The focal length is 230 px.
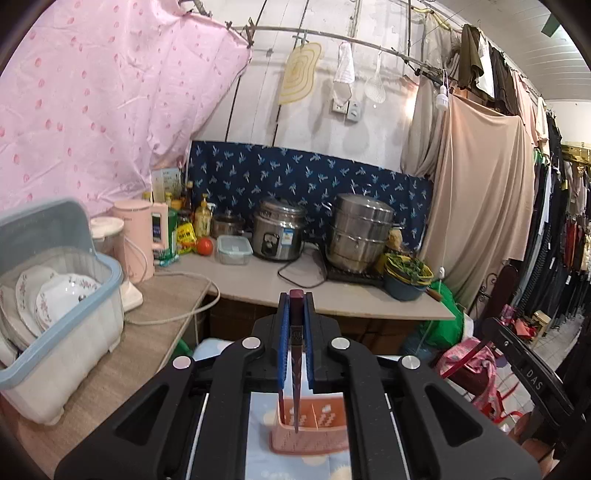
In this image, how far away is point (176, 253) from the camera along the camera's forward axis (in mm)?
876

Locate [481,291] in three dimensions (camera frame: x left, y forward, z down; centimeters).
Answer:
(-126.1, 113.1, 35.2)

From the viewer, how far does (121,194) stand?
0.642m

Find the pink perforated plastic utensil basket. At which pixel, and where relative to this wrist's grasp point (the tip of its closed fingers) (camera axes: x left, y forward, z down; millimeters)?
[312, 430], offset (-24, 115, 246)

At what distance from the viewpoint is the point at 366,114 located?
47.19 inches

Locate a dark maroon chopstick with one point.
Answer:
(296,366)

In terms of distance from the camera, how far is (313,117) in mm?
1199

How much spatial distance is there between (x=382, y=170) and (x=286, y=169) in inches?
21.44

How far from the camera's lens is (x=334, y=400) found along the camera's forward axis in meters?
0.314

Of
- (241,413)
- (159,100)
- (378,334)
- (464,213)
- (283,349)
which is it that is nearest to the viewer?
(241,413)

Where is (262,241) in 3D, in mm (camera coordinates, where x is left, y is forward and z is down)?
(148, 1002, 10)

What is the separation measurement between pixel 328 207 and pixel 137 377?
3.844 feet

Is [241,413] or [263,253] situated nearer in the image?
[241,413]

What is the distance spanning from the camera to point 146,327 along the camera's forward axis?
44.4cm

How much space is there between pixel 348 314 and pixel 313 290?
6.85 inches

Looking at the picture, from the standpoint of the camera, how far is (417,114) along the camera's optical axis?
111.4cm

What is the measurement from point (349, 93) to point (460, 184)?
2.638ft

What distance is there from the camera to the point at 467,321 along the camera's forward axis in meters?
1.019

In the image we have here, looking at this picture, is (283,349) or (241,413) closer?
(241,413)
